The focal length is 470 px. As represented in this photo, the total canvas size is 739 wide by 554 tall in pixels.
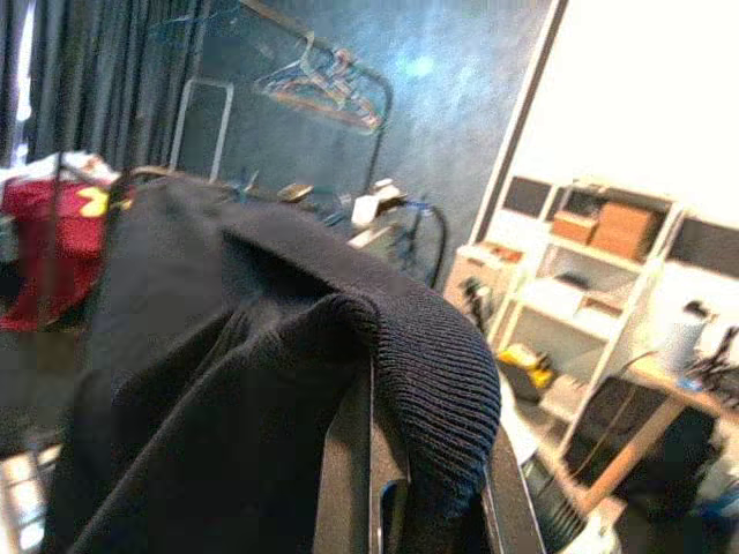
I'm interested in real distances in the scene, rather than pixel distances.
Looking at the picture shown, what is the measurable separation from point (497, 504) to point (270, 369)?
0.168ft

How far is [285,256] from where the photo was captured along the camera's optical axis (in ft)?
0.450

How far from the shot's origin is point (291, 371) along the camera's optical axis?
9.3 centimetres

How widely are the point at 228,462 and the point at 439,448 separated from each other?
2.30 inches

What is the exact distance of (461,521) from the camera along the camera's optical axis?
6.3cm

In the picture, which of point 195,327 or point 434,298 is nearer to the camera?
point 434,298

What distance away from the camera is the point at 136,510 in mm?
107

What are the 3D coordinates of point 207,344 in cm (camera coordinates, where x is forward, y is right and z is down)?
(14.0, -5.0, 2.1)

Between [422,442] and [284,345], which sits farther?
[284,345]

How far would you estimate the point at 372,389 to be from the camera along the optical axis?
72 millimetres

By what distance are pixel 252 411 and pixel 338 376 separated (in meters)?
0.024

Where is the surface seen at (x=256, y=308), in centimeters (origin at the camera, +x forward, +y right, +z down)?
(14.0, -3.5, 1.0)

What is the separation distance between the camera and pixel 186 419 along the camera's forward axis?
0.104 meters

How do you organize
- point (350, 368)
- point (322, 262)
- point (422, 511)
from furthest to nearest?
point (322, 262) > point (350, 368) > point (422, 511)

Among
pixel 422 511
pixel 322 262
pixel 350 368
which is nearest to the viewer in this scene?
pixel 422 511

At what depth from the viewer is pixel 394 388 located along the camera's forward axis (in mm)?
70

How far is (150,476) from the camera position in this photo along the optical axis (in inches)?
4.19

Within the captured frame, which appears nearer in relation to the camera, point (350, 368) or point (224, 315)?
point (350, 368)

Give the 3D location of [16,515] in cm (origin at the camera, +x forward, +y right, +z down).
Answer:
(98.8, -76.2, 50.9)

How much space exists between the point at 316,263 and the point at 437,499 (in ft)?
0.249

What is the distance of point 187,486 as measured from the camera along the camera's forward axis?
105mm

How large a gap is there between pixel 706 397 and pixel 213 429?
1.370 meters
